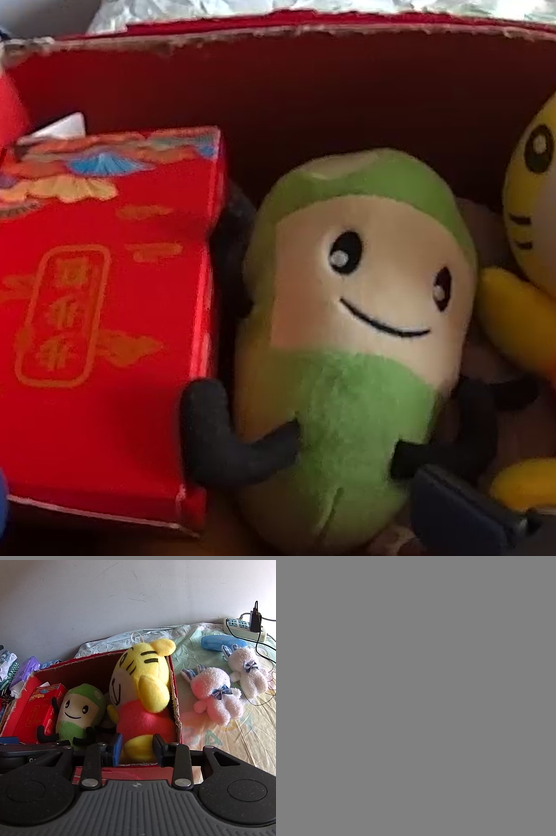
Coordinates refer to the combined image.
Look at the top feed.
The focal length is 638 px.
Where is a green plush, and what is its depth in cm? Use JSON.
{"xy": [351, 346], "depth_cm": 17.1}
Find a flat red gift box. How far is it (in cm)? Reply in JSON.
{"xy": [77, 311], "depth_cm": 18.0}
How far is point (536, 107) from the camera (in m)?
0.222
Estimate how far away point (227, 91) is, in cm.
23.1
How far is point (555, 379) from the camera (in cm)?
19.7
